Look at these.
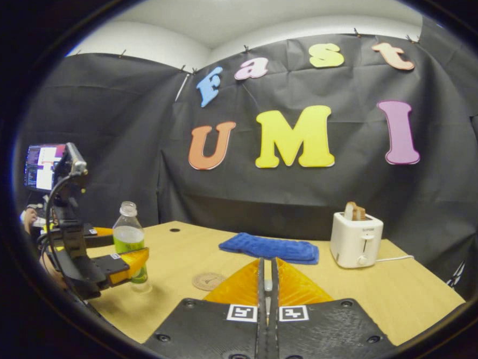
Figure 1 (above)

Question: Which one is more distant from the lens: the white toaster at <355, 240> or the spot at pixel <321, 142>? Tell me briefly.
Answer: Farther: the spot at pixel <321, 142>

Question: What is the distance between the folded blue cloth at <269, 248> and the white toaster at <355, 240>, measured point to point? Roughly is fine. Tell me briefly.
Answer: 32 centimetres or so.

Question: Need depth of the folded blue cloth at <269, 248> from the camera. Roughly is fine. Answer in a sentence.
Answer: It's roughly 59 centimetres from the lens.

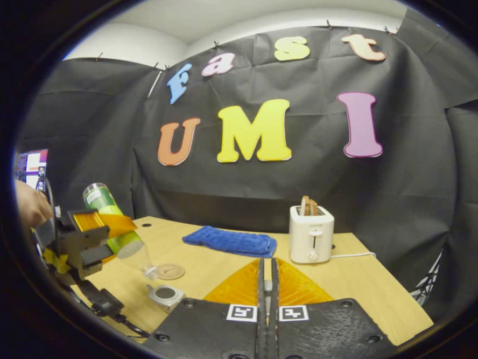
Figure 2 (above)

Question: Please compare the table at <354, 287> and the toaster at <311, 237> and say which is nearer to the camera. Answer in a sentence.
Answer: It's the table.

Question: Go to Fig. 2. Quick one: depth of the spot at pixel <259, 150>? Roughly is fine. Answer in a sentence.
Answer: The depth is 76 centimetres.

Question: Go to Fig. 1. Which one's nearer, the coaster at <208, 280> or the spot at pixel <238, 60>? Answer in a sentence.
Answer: Pretty sure it's the coaster at <208, 280>.

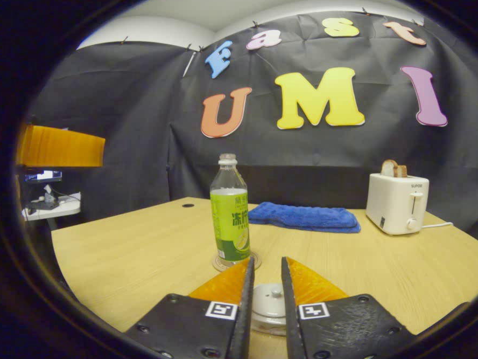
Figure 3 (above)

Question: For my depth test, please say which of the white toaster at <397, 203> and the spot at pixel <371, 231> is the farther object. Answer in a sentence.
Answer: The spot at pixel <371, 231> is deeper.

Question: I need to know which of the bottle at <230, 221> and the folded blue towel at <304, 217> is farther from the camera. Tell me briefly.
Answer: Probably the folded blue towel.

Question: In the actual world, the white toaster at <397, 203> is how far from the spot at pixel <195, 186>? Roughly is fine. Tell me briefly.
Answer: Around 98 centimetres.

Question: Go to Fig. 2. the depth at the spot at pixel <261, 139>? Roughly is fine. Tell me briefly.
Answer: Around 76 centimetres.

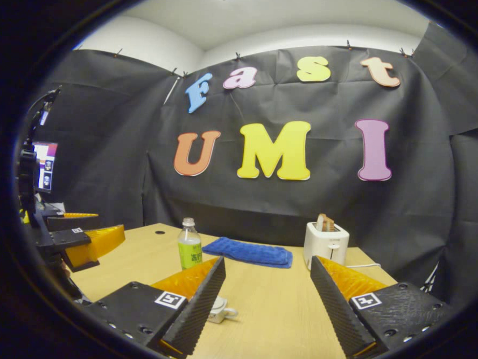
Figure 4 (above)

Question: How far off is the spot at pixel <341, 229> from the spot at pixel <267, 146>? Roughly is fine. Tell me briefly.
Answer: 56 centimetres or so.

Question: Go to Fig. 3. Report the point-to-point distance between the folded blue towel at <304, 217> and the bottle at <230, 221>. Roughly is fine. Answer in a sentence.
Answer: That's roughly 31 centimetres.

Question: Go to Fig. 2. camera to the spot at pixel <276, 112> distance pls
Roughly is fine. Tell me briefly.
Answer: 72 centimetres or so.

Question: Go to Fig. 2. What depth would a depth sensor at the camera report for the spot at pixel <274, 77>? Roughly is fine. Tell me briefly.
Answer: 74 centimetres, roughly.

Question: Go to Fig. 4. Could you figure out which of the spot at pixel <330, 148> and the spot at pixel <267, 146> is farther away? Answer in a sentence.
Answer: It would be the spot at pixel <267, 146>.

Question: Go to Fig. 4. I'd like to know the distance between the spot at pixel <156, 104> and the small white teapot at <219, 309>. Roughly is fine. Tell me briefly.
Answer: About 162 centimetres, straight-line.

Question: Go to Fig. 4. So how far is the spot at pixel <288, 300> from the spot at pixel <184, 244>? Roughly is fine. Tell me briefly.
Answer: 32 centimetres or so.

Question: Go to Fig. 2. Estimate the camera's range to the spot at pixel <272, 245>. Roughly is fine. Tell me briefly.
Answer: 60 centimetres, roughly.

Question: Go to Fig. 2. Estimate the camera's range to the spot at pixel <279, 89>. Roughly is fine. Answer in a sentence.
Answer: I'd estimate 73 centimetres.

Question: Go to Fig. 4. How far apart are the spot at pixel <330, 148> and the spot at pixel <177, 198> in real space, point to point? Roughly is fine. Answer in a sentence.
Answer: They're about 93 centimetres apart.

